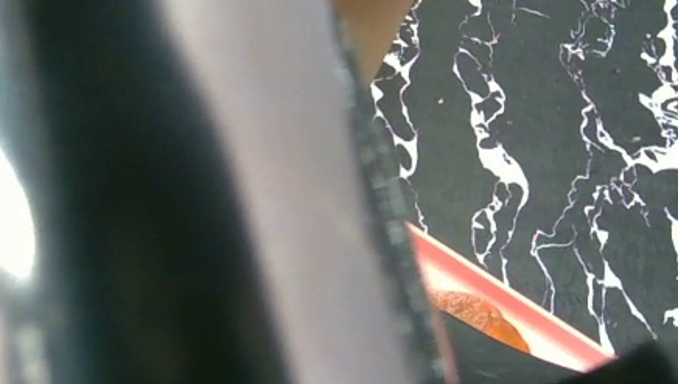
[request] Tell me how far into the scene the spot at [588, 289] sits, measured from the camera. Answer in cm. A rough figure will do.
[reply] Approx. 33 centimeters
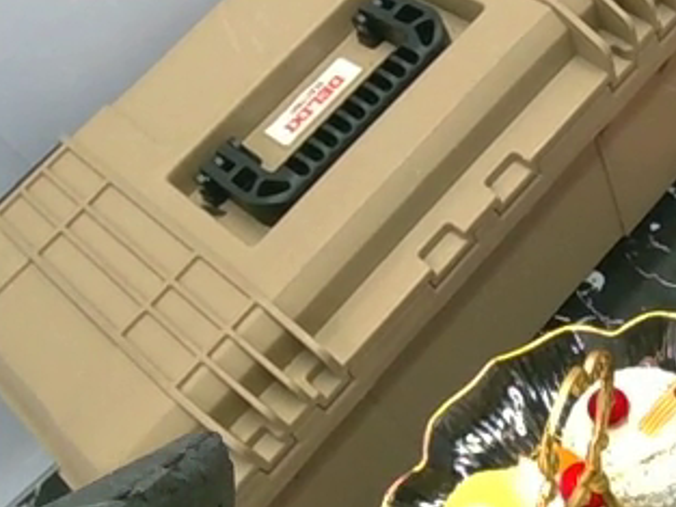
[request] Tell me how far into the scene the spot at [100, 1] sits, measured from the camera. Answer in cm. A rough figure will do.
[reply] Approx. 60 centimeters
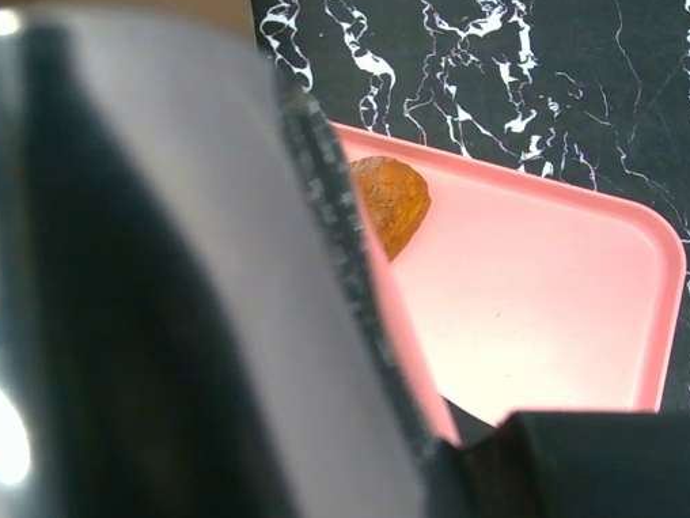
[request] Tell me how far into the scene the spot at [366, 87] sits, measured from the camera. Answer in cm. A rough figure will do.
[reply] Approx. 39 centimeters
